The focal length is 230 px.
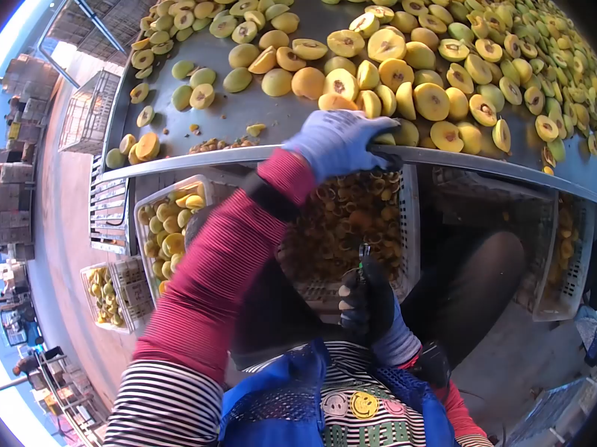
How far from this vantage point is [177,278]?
21.2 centimetres

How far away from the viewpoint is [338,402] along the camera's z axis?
7.65 inches

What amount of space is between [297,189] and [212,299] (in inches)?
5.55

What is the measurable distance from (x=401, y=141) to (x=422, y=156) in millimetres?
43

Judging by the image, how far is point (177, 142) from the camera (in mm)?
431

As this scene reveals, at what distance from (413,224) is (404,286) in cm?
17.4

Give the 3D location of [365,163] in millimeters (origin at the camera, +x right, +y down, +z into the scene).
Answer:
(81, -72, 262)

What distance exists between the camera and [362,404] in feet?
0.633

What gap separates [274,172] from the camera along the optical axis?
224mm

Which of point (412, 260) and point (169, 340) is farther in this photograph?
point (412, 260)

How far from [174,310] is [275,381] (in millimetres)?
169

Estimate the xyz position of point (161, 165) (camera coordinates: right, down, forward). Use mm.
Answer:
(-269, -118, 384)

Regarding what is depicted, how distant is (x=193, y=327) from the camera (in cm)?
18.5

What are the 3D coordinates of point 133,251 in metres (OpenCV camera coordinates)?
(-0.740, 0.122, 0.828)

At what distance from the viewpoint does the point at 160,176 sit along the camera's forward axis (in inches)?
37.19

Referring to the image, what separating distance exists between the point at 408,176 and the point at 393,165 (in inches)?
8.76

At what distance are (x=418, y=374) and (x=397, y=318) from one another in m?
0.091

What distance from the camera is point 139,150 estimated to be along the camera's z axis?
1.336 feet

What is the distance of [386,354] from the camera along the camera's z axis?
0.270 metres
